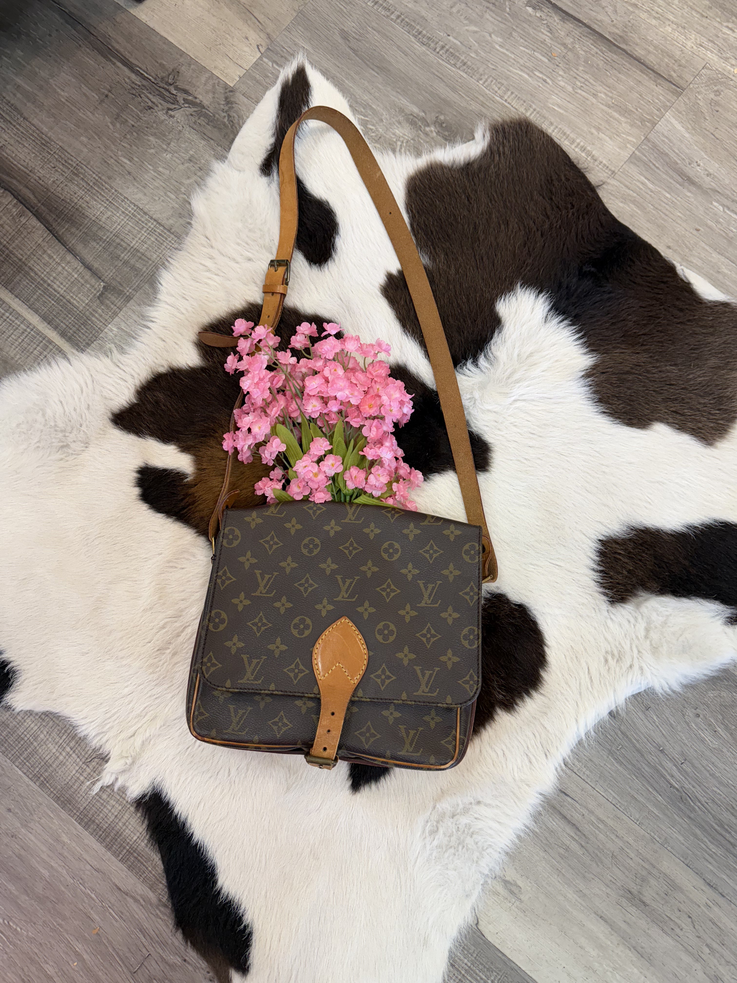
breadth of the monogram canvas bag near (344, 578) (centimeters): 26
true-size winner the bag flap near (353, 584) vs the monogram canvas bag near (344, 578): monogram canvas bag
width of the bouquet of pink flower near (321, 418) (centimeters): 18
